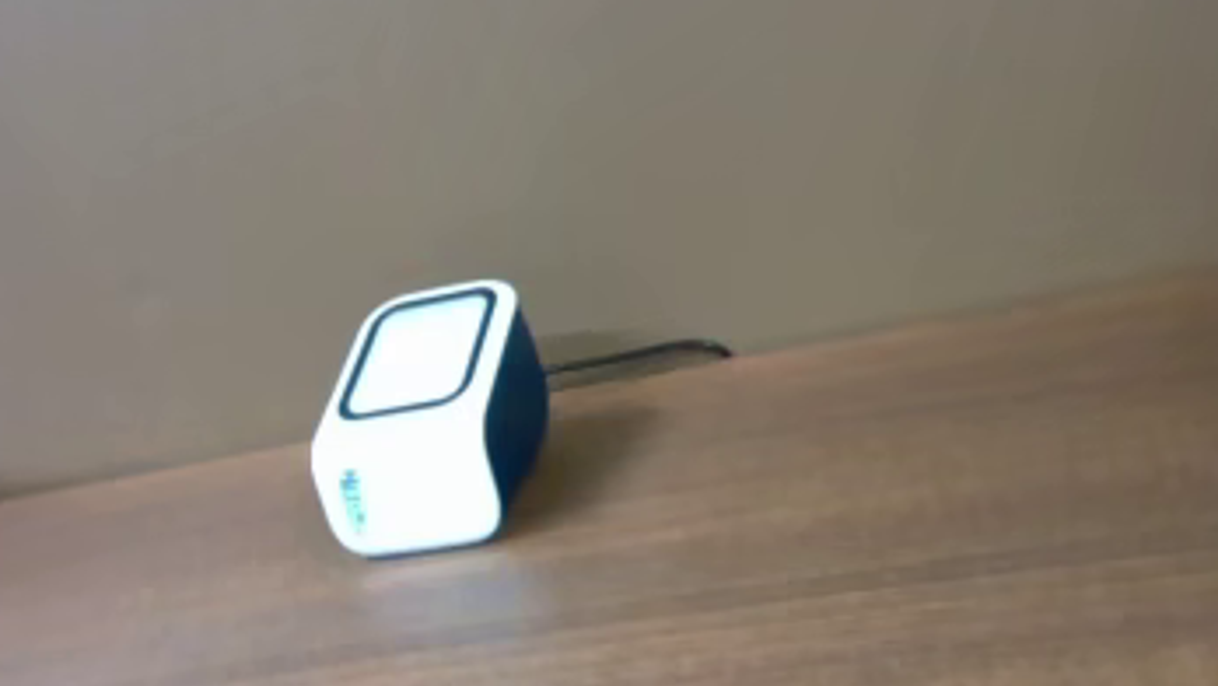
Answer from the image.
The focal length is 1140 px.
Operator: Determine the physical width of the white barcode scanner.
A) 11.5 cm
B) 17.5 cm
Robot: A
Operator: What's the z-distance of the white barcode scanner from the camera?
A) 35.3 cm
B) 51.3 cm
Robot: B
